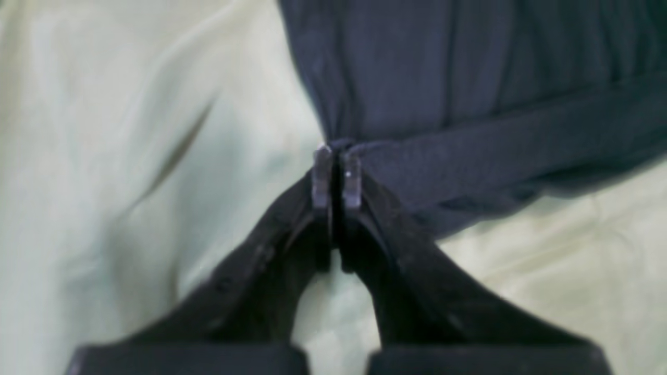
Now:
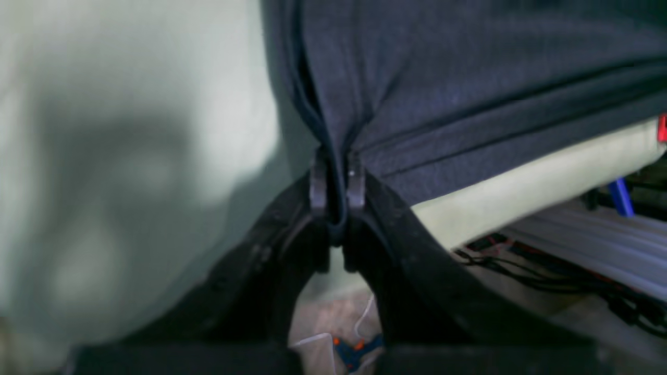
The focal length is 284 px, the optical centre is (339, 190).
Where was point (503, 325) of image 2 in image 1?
on the gripper
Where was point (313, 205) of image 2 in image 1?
on the gripper
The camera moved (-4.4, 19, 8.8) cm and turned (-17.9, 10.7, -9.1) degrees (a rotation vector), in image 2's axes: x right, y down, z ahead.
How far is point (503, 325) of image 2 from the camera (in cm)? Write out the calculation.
In image 1: it moves with the camera, so can't triangulate
Depth by eye ≈ 5.1 cm
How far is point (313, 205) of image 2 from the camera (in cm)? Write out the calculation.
In image 1: it moves with the camera, so can't triangulate
Depth by eye ≈ 8.9 cm
